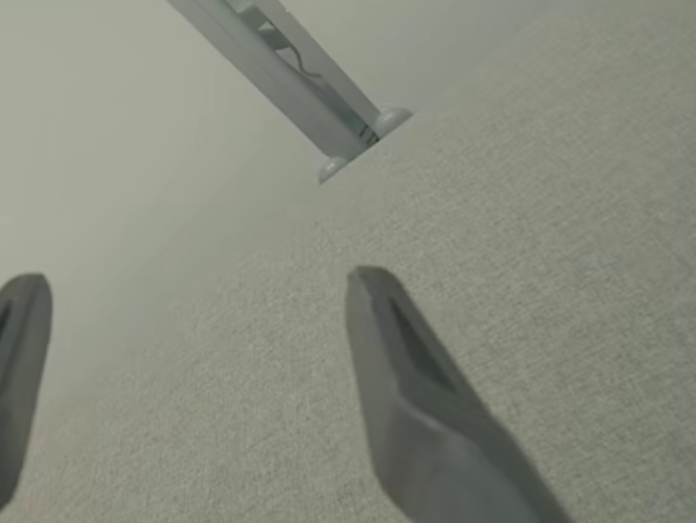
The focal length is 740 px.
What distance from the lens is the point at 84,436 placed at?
1.442 feet

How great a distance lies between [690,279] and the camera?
0.803ft

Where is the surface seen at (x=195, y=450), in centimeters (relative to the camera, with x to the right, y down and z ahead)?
(-7.3, 9.0, 34.9)

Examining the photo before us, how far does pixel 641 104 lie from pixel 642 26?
0.183 ft

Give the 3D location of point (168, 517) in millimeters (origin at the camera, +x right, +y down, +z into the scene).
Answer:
(-81, 115, 328)

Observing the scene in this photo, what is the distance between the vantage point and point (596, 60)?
13.82 inches

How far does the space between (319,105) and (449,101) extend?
1.065 ft

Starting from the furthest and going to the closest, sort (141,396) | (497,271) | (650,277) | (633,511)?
(141,396) → (497,271) → (650,277) → (633,511)

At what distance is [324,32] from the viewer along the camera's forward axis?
0.69 m

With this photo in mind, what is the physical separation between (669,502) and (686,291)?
0.07 m

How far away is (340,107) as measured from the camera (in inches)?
29.18

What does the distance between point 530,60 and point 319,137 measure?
1.230 ft

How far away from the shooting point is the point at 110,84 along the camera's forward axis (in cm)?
68.4

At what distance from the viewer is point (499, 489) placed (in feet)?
0.25

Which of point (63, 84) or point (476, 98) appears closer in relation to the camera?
point (476, 98)

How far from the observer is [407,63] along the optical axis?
2.355 ft

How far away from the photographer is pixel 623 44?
0.35 m

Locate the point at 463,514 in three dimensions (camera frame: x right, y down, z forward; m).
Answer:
(0.011, 0.024, 0.076)

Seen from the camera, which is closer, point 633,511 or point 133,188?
point 633,511

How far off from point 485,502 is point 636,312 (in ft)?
0.62

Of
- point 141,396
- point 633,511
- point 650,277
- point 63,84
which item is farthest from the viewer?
point 63,84

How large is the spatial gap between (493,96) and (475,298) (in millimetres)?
142

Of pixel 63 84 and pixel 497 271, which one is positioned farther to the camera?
pixel 63 84
